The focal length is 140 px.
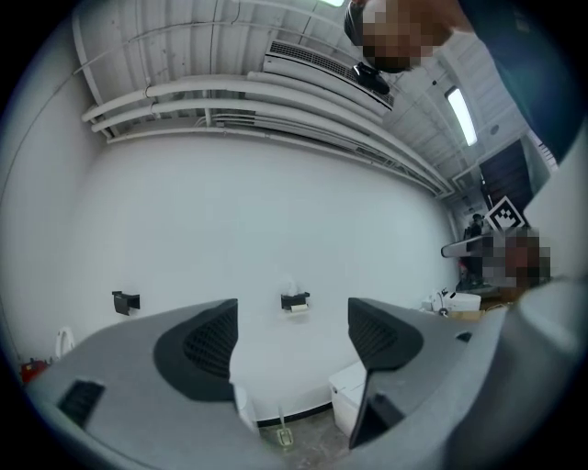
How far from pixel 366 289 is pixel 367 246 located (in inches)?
15.02

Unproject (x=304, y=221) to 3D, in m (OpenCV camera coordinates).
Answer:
(0.077, -0.093, 1.030)

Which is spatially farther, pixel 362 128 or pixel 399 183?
pixel 399 183

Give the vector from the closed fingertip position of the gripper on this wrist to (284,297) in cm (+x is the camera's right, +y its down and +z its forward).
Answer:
(-6.7, 32.6, 66.1)

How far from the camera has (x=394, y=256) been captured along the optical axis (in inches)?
49.49

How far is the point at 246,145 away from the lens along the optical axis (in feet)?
3.530

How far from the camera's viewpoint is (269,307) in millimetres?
782

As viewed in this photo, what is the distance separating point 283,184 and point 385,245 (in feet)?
3.778

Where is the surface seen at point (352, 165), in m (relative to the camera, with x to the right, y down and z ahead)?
(0.682, -0.806, 1.455)

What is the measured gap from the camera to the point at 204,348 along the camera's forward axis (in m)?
0.045

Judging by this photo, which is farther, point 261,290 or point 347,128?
point 347,128

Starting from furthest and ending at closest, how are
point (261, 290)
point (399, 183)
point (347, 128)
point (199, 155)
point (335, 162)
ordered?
point (399, 183)
point (335, 162)
point (347, 128)
point (199, 155)
point (261, 290)

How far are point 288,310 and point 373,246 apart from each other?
0.940m

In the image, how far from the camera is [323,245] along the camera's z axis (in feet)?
3.353

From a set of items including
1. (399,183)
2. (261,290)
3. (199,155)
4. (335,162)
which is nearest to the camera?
(261,290)

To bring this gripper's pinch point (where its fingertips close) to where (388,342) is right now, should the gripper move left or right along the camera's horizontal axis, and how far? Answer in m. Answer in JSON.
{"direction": "right", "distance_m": 0.035}

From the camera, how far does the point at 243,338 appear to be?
26.66 inches

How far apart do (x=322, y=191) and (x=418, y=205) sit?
1954 mm

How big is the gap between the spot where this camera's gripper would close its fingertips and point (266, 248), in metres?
0.799

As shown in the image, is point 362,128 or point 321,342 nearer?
point 321,342

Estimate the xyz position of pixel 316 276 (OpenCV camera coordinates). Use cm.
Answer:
(15.5, 30.0, 93.3)

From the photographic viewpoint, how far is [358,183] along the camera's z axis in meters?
1.390

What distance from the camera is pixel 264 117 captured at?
0.991 m

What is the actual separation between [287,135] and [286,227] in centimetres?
98.4

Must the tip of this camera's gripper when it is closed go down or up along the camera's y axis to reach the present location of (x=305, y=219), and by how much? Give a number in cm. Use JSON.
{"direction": "up", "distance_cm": 16.1}

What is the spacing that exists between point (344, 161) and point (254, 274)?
1507mm

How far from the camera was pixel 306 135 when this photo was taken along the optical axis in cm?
123.0
